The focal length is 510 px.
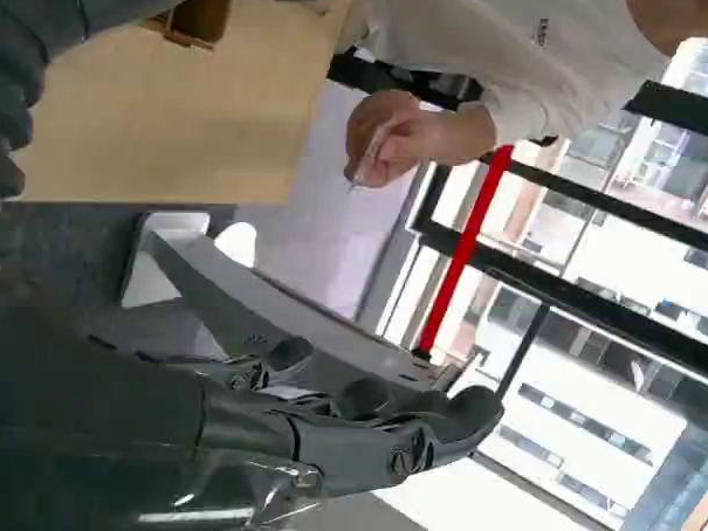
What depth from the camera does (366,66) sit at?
37.45 inches

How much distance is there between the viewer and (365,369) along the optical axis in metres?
1.305

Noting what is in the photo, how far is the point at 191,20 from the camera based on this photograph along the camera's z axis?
34.0cm

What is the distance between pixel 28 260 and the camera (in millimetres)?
1230
